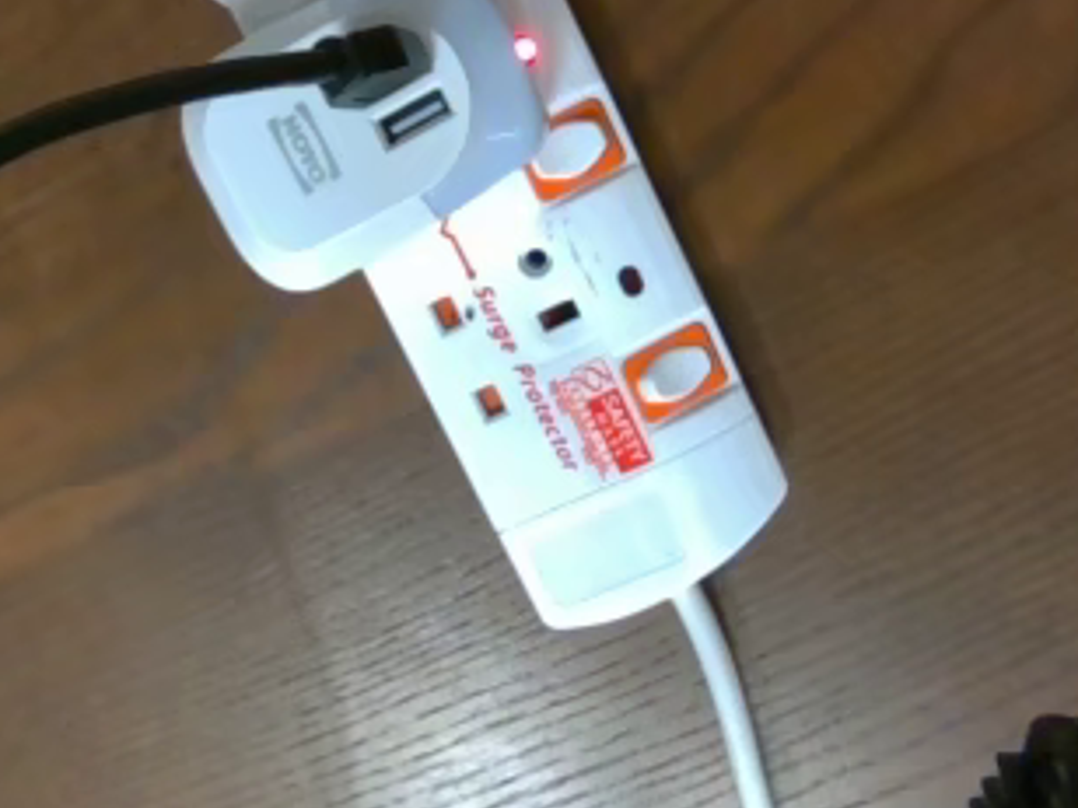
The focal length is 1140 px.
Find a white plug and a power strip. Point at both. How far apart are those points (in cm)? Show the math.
White plug: at (337, 180), depth ≈ 22.0 cm
Power strip: at (537, 292), depth ≈ 25.0 cm
Offset in the image plane ≈ 4.6 cm
Depth offset = 25.0 - 22.0 = 3.0 cm
Distance = √(offset in the image plane² + depth offset²) = √(4.6² + 3.0²) = 5.5 cm
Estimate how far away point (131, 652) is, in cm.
32.0
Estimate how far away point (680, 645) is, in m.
0.29
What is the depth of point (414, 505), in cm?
29.5
